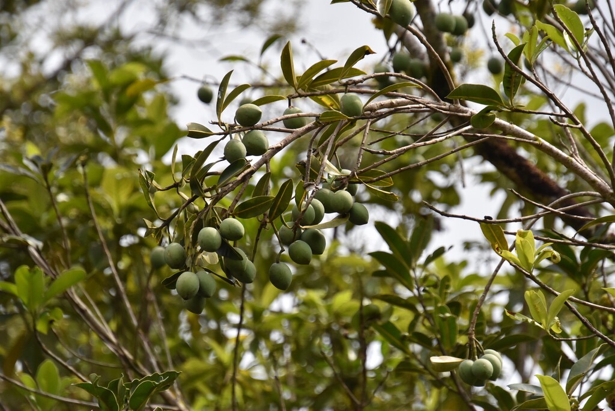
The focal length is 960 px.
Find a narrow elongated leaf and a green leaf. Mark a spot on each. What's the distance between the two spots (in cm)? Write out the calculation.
Narrow elongated leaf: pixel (477, 95), depth ≈ 96.9 cm
Green leaf: pixel (511, 74), depth ≈ 99.9 cm
Offset across the image ≈ 4.8 cm
Depth offset = 99.9 − 96.9 = 3.0 cm
Straight-line distance = √(offset across the image² + depth offset²) = √(4.8² + 3.0²) = 5.7 cm
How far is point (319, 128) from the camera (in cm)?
96.2
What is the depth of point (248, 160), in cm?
92.8
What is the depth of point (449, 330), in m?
1.21
